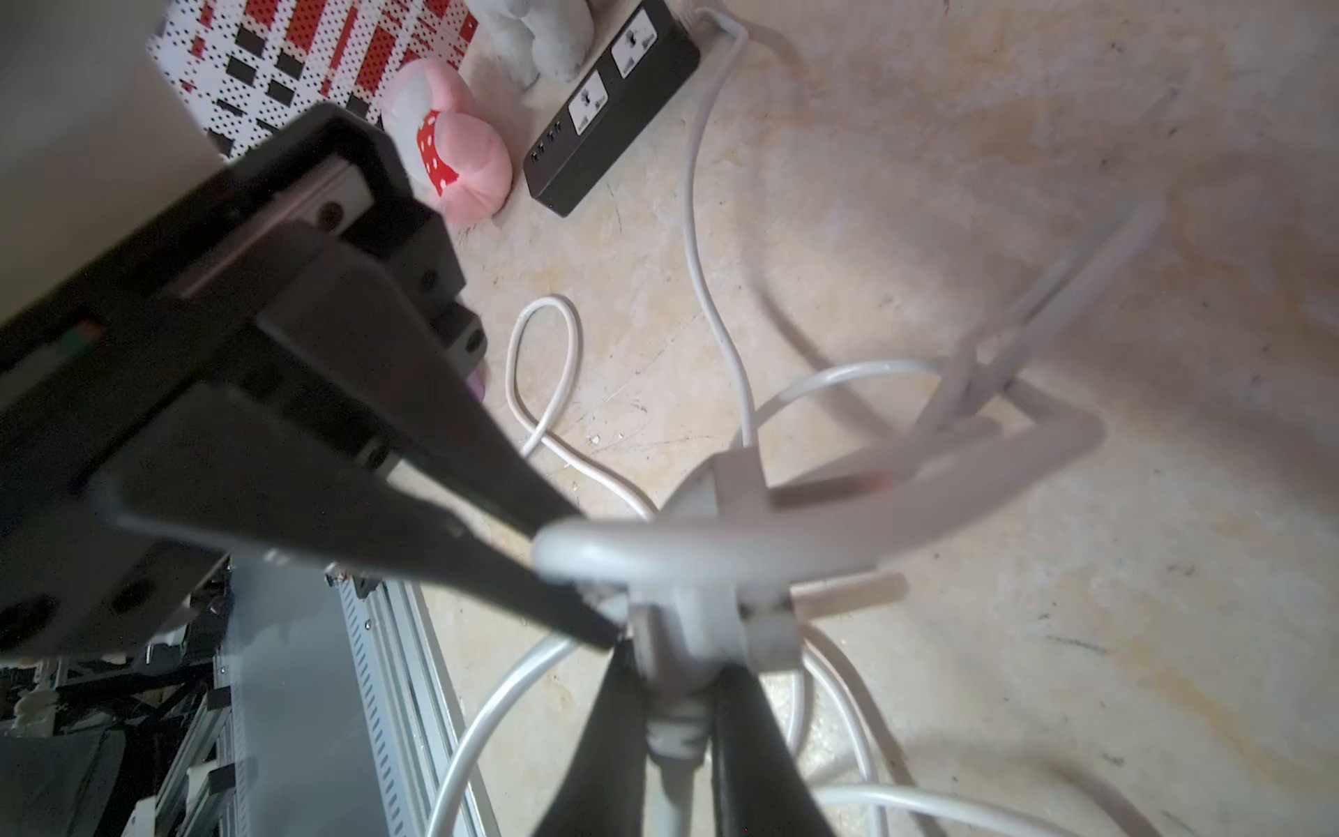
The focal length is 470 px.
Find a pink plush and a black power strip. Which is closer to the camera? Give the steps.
Pink plush: at (453, 152), depth ≈ 39.9 cm
Black power strip: at (648, 59), depth ≈ 31.7 cm
Compare the depths: 31.7 < 39.9
Closer: black power strip
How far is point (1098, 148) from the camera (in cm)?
19.3
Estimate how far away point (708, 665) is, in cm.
7.9
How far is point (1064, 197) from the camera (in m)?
0.198
